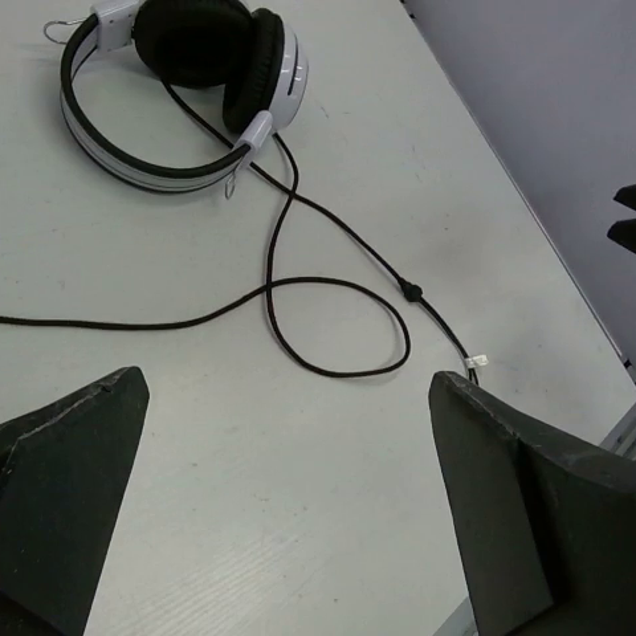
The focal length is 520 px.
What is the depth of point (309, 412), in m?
0.411
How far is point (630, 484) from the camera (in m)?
0.066
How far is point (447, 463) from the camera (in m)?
0.131
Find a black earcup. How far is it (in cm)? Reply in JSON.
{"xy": [191, 43], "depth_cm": 42.9}
